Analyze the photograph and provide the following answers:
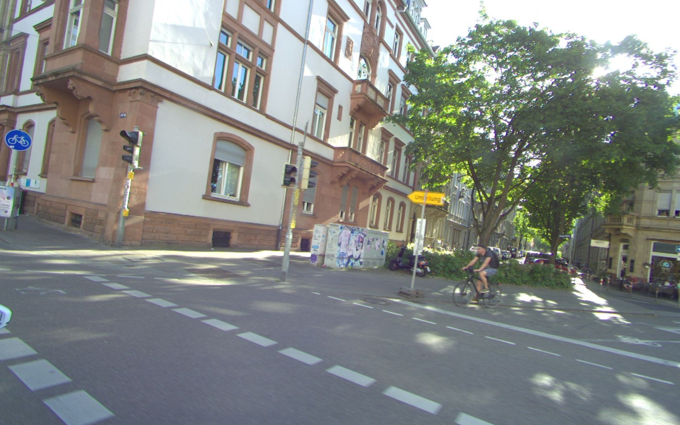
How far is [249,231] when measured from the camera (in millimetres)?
14872

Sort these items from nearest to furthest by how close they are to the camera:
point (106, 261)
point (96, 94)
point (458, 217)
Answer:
point (106, 261), point (96, 94), point (458, 217)

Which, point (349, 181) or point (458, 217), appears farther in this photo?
point (458, 217)

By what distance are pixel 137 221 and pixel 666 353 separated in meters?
13.8

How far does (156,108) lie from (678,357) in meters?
14.6

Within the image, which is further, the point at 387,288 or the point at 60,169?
the point at 60,169

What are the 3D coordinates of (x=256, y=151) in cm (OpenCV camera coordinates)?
(-352, -248, 1498)

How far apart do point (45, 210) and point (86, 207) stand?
3.27 meters

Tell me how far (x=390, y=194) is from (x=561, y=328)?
61.5 ft

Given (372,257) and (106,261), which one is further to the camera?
(372,257)

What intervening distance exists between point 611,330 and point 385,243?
8.64 metres

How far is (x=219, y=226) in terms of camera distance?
13567mm

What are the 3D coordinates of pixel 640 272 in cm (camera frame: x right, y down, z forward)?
(2331, 451, 2705)

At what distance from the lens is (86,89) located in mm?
11011

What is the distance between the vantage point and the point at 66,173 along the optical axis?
13.0 m

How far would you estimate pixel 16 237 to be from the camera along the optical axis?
967 centimetres

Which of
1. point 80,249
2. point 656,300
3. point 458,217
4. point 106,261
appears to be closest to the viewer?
point 106,261

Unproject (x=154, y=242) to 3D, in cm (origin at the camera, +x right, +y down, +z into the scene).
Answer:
(-603, 93, 1143)

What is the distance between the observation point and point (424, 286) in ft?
40.7

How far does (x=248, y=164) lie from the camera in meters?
14.7

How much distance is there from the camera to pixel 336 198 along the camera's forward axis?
20.2 meters

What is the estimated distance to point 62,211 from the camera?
12709 millimetres

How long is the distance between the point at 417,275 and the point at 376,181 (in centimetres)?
879
